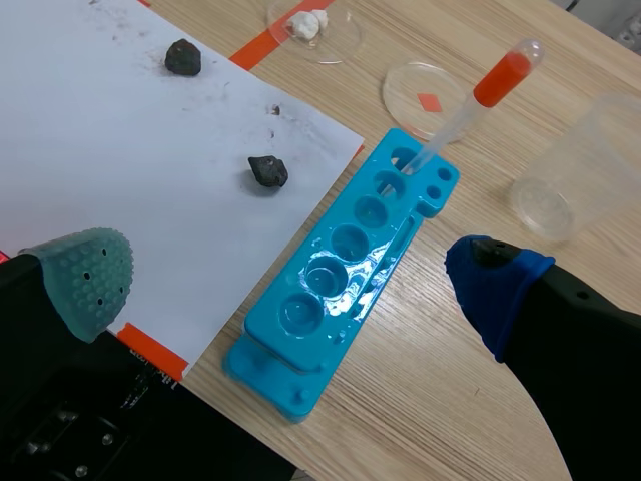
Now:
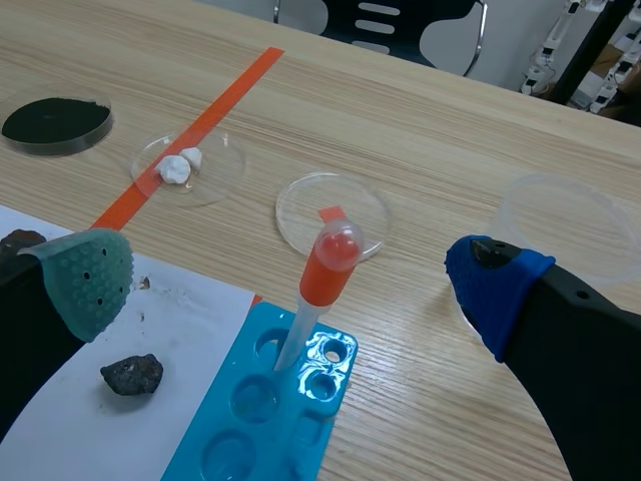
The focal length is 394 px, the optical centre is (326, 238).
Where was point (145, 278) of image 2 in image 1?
[277, 106]
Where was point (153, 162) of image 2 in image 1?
[286, 14]
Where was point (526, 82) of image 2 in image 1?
hidden
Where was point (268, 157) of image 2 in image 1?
[382, 38]
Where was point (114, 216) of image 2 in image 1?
[252, 52]
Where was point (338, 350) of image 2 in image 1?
[446, 175]
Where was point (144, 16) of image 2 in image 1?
out of view
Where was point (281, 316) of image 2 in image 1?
[410, 141]
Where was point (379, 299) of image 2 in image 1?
hidden
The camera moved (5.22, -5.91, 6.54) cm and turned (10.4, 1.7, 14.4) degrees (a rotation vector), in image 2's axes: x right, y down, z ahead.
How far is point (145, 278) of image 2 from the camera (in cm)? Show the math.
Same point in image 1: (277, 106)
Lens distortion: small
With the camera's turn undone = (277, 106) rotated by (-10.4, -1.7, -14.4) degrees = (246, 198)
Shift in x = 246 - 145 = 101 px
Pixels from centre = 246 - 326 = -80 px
Depth = (focal length · move right - pixels from centre · move ahead) / shift = (394 · 5.22 - (-80) · 6.54) / 101 = (2056.68 - (-523.2)) / 101 = 2579.88 / 101 = 25.5 cm
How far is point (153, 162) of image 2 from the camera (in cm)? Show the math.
Same point in image 1: (286, 14)
Lens distortion: small
With the camera's turn undone = (286, 14) rotated by (-10.4, -1.7, -14.4) degrees = (236, 116)
Shift in x = 236 - 153 = 83 px
Pixels from centre = 236 - 326 = -90 px
Depth = (focal length · move right - pixels from centre · move ahead) / shift = (394 · 5.22 - (-90) · 6.54) / 83 = (2056.68 - (-588.6)) / 83 = 2645.28 / 83 = 31.9 cm
